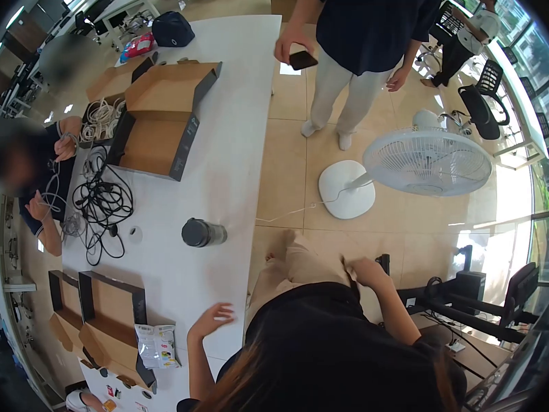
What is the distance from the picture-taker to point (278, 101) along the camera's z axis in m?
1.613

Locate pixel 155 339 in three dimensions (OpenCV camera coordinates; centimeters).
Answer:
(-38.9, 44.2, 50.8)

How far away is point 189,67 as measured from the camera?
0.720 m

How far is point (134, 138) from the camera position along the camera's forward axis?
68.8 cm

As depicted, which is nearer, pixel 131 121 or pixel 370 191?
pixel 131 121

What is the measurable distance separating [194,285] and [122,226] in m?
0.360

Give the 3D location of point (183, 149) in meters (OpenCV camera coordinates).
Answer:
(-0.295, -0.184, 0.619)

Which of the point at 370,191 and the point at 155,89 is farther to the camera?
the point at 370,191

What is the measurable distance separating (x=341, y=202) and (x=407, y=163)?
86.2 cm

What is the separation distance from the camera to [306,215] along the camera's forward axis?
4.529 ft

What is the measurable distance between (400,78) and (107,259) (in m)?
1.463

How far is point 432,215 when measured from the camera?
1388 millimetres

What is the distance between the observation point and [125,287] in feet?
2.013

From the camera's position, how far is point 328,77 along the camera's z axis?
0.886 m

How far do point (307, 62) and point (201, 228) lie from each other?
512 mm

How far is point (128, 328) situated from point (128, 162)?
26.38 inches

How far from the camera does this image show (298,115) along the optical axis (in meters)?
1.510

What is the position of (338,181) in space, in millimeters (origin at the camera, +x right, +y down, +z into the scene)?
(422, -162, 1341)

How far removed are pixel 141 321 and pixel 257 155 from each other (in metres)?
0.721

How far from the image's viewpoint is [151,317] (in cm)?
59.2
